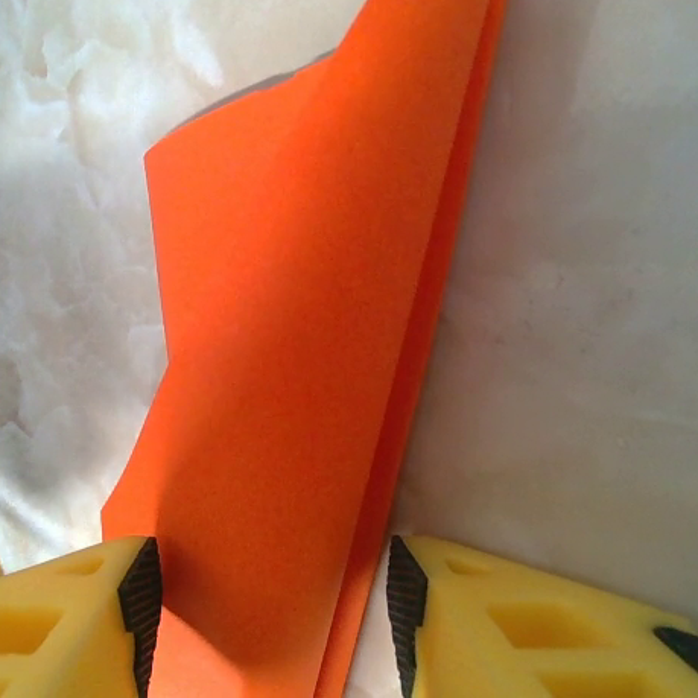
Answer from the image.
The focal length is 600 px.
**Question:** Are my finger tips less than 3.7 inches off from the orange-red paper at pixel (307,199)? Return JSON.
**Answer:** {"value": true}

